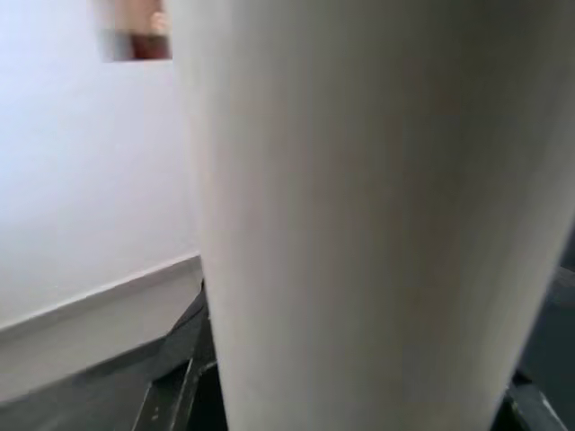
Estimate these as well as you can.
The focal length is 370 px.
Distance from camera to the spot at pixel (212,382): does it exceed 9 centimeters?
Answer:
no
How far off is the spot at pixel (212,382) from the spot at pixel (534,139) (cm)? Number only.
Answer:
6.2
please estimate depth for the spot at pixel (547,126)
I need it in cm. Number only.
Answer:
4.3
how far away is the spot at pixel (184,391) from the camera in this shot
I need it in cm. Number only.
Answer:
6.2
